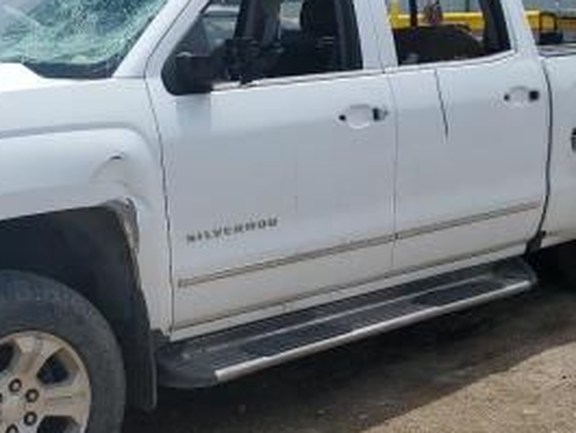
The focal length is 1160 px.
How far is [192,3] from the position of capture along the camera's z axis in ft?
14.0

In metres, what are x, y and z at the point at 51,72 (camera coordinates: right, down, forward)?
(-0.84, -0.51, 4.09)

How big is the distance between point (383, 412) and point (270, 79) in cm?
149

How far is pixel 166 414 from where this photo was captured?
496cm

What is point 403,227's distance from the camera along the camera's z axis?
4.99 metres

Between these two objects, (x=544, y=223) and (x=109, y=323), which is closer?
(x=109, y=323)

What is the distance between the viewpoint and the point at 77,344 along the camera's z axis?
3.81 metres

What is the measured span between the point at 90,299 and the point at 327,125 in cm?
116

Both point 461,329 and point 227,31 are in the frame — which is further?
point 461,329

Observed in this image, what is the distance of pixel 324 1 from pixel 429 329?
1957mm

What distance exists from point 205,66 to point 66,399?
1.26 metres

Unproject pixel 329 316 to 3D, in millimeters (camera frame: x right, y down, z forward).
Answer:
(166, 411, 4825)

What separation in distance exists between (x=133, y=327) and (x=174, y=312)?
7.5 inches

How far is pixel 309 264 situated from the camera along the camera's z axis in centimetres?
463

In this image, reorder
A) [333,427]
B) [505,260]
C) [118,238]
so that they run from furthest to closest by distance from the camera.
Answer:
[505,260] → [333,427] → [118,238]

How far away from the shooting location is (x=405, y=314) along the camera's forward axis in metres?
5.01

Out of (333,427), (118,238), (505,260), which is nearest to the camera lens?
(118,238)

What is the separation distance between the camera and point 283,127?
4.45 meters

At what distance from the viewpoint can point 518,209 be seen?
221 inches

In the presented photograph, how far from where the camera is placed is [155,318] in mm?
4148

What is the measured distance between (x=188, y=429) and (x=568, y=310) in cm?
251

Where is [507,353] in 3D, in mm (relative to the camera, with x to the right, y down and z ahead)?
(1042, 657, 5722)

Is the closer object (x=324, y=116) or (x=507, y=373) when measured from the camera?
(x=324, y=116)
